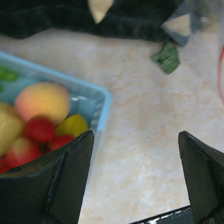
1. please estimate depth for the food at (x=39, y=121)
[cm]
24.5
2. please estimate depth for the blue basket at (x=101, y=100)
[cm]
30.8
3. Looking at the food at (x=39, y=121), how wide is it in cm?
4.0
